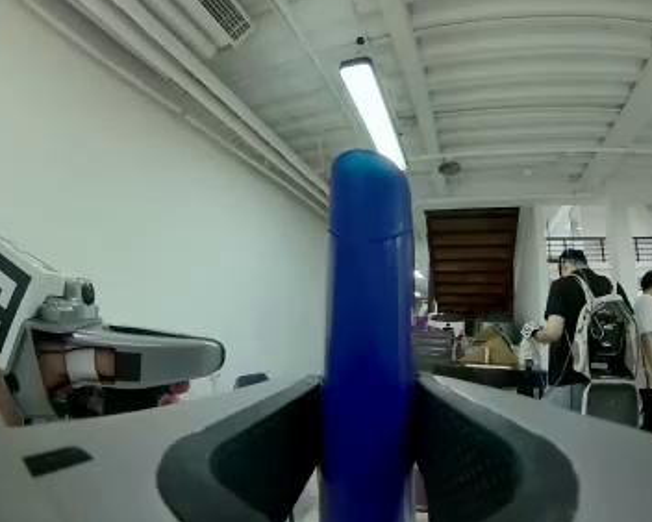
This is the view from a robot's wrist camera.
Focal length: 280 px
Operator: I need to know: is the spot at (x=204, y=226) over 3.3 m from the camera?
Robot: no
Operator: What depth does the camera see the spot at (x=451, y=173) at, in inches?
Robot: about 82 in
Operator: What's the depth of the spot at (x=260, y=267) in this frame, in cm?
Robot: about 280 cm
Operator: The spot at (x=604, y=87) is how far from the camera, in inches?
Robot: about 45 in
